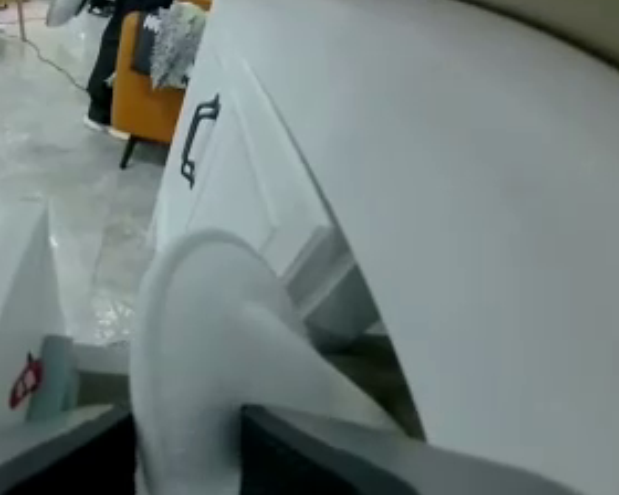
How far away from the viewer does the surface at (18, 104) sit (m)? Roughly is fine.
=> The camera is 1.01 m from the surface at (18, 104).
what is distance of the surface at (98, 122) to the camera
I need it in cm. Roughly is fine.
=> 111 cm from the camera.
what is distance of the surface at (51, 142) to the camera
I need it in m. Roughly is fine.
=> I'd say 0.96 m.
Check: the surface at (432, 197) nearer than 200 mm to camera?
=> Yes.
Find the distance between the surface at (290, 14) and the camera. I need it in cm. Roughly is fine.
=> About 21 cm.
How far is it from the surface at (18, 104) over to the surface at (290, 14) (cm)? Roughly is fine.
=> Just about 154 cm.
